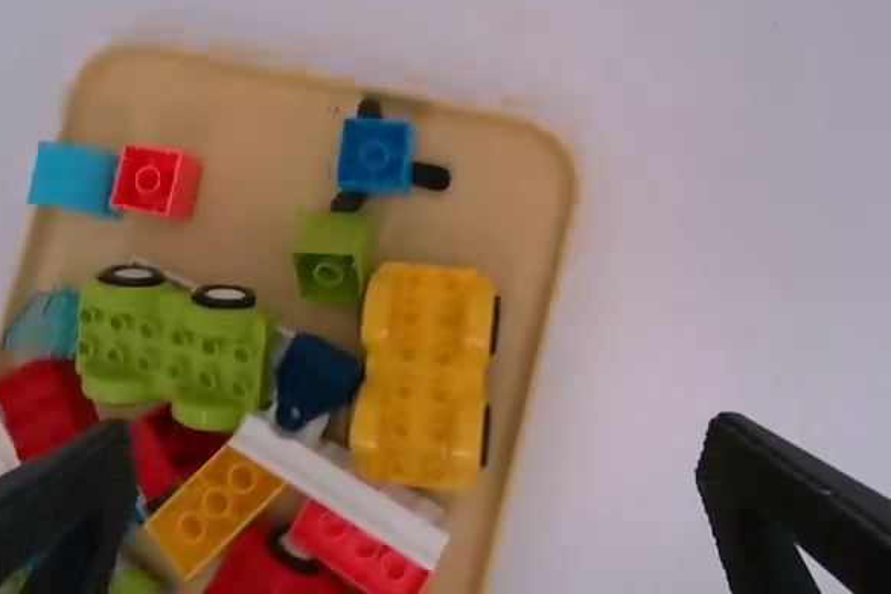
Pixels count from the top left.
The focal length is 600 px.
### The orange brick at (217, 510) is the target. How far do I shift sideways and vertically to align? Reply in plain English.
Relative to where the gripper currently aims, the orange brick at (217, 510) lies 0.090m left and 0.155m down.

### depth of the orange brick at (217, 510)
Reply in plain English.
The image puts the orange brick at (217, 510) at a depth of 0.264m.

